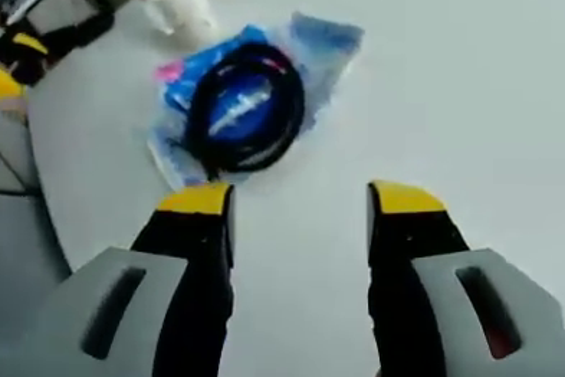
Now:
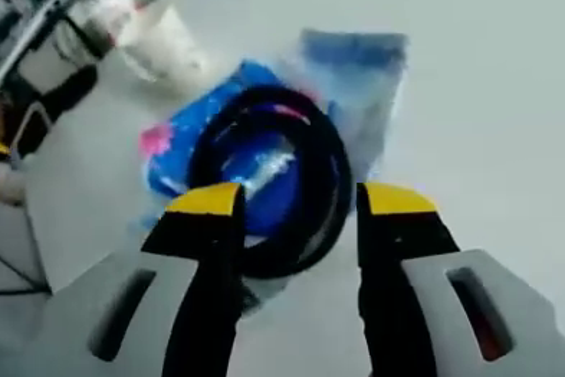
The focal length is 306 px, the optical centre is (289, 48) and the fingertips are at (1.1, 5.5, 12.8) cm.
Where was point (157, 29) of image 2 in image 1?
out of view
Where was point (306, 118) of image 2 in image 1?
[283, 70]
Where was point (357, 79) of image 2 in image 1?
[323, 53]
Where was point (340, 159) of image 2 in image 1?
[299, 101]
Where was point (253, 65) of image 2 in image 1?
[253, 29]
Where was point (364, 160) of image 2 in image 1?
[316, 104]
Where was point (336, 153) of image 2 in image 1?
[298, 97]
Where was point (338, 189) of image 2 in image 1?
[294, 120]
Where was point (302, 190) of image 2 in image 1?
[270, 117]
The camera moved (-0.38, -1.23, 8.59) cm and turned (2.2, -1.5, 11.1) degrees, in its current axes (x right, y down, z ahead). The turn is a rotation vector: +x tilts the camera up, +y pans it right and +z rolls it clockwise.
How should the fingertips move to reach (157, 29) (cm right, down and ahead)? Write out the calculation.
In image 1: out of view, so can't triangulate
Estimated depth ≈ 24.0 cm
Right of the camera ≈ -11.1 cm
Down from the camera ≈ -1.6 cm
Offset = (right, down, depth) - fingertips = (-11.1, -1.6, 24.0) - (1.1, 5.5, 12.8) = (-12.2, -7.1, 11.2) cm
Would the fingertips close on that exact spot? no
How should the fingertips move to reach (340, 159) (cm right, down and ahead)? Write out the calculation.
In image 1: (299, 101)
Lens distortion: too large to triangulate
Estimated depth ≈ 14.3 cm
Right of the camera ≈ 2.5 cm
Down from the camera ≈ 5.5 cm
Offset = (right, down, depth) - fingertips = (2.5, 5.5, 14.3) - (1.1, 5.5, 12.8) = (1.4, 0.0, 1.5) cm
Would the fingertips close on that exact spot? no
